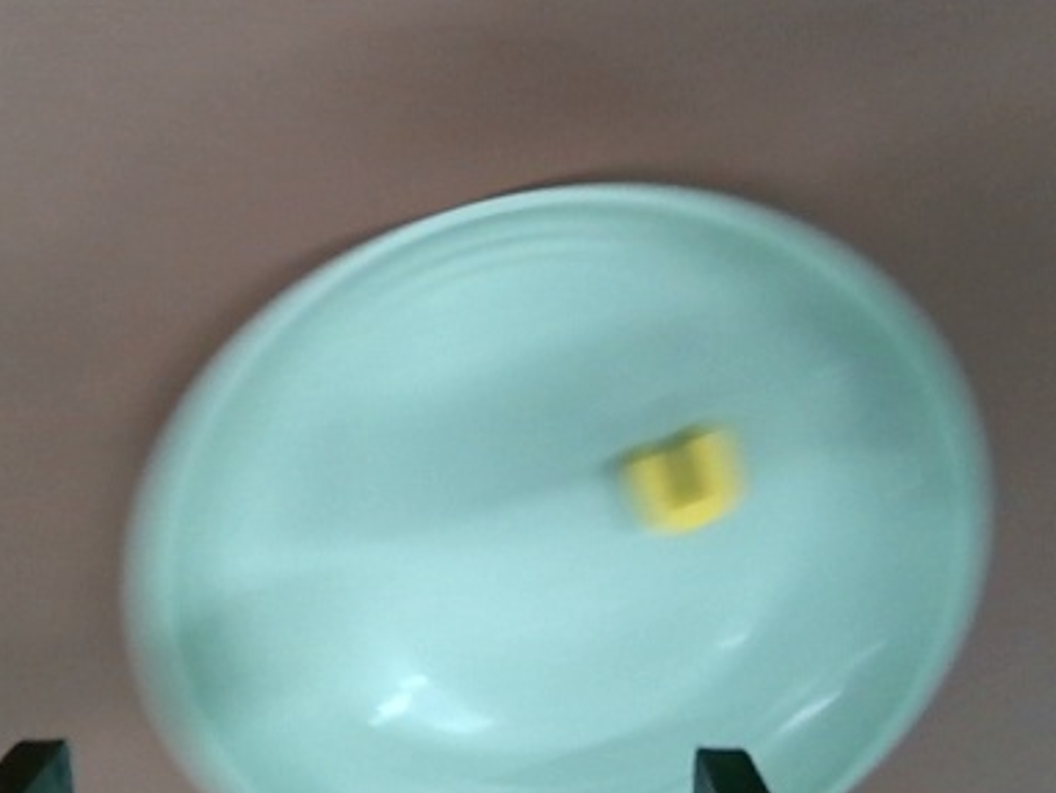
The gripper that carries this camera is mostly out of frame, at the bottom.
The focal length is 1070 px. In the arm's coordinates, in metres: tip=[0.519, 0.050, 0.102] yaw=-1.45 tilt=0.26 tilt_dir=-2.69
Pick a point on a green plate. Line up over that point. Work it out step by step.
Green plate: at (374, 545)
Going straight down, the gripper lands at: (377, 487)
Error right in the picture ≈ -0.001 m
Error up in the picture ≈ -0.016 m
Picture right, in the arm's axes = (cos(yaw), sin(yaw)) = (cos(-1.45), sin(-1.45)) = (0.121, -0.993)
Picture up, in the arm's axes = (-sin(yaw), cos(yaw)) = (0.993, 0.121)
Move = error right × picture right + error up × picture up = -0.001 × (0.121, -0.993) + (-0.016) × (0.993, 0.121) = (-0.016, -0.001) m
Goal = tip + move = (0.519, 0.050) + (-0.016, -0.001) = (0.503, 0.049) m
Length of the move = √((-0.016)² + (-0.001)²) = 0.016 m
Lined up before moving (within 0.02 m)? 0.016 < 0.02, so yes
